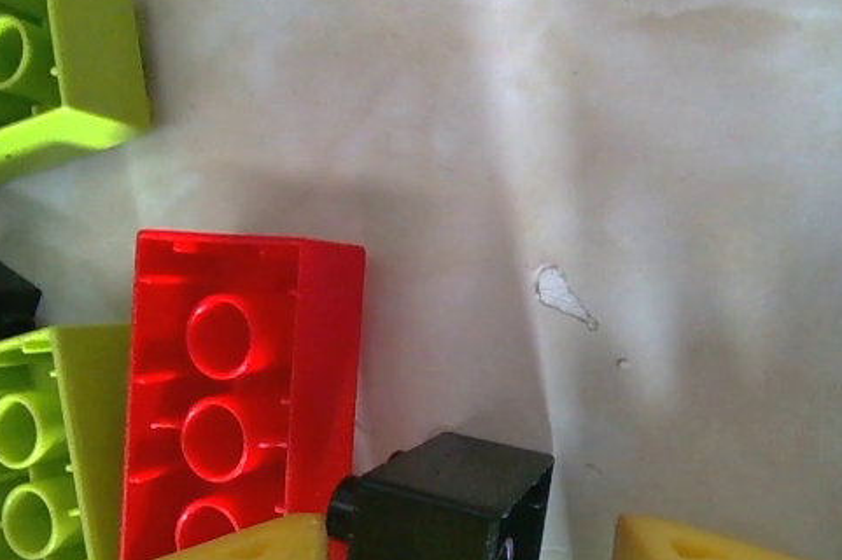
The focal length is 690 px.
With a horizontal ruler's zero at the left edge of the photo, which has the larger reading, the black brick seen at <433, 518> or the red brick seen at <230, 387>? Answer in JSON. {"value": "the black brick"}
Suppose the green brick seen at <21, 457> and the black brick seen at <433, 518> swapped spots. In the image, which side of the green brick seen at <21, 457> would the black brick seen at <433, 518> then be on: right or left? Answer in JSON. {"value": "left"}
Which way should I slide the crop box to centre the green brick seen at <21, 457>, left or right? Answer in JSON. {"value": "left"}
